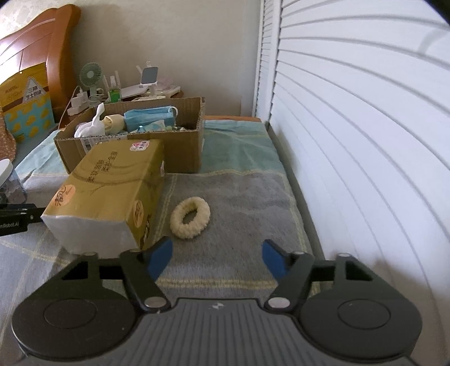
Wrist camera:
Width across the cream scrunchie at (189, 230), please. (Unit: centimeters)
Best guess: 4.6 centimeters.
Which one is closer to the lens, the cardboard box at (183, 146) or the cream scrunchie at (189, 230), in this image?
The cream scrunchie is the nearer one.
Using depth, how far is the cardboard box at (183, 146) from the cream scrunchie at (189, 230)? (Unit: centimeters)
approx 11.1 centimeters
